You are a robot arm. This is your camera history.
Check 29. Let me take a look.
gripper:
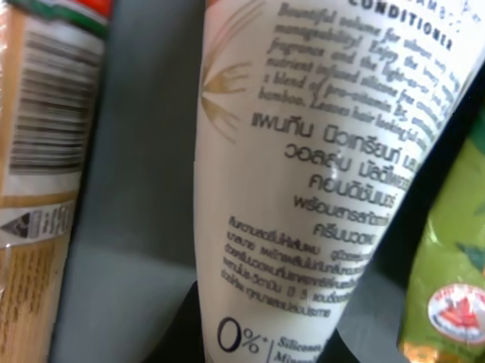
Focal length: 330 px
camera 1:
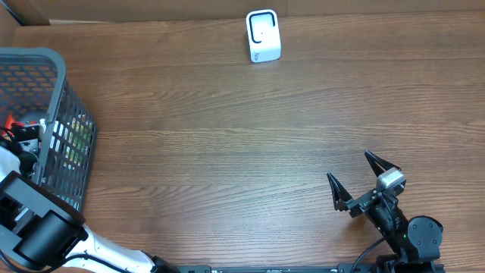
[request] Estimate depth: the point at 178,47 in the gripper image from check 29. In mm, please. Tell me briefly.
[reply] Maybe 97 mm.
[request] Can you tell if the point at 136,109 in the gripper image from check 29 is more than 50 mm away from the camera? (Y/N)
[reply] Y
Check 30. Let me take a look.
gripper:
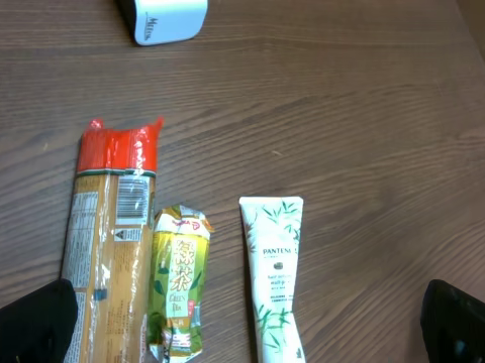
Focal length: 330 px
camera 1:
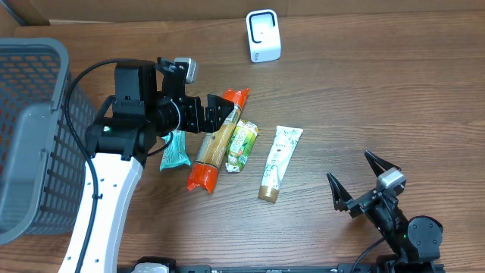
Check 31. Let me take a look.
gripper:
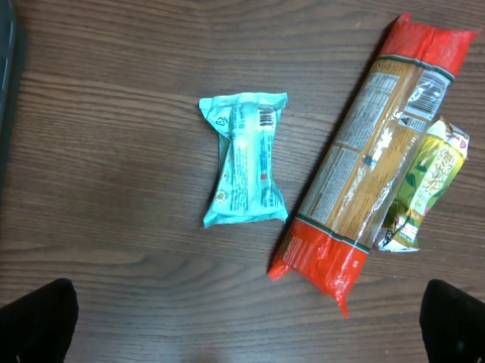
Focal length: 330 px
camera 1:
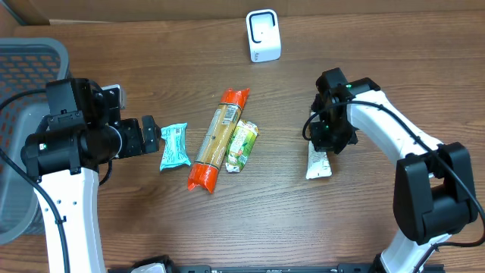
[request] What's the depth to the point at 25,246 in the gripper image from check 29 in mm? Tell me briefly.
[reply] About 89 mm.
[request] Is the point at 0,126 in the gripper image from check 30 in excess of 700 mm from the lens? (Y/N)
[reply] N
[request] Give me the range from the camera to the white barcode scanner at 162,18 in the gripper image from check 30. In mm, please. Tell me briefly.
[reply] Approximately 365 mm.
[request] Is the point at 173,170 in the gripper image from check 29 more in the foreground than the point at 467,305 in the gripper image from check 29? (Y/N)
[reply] N
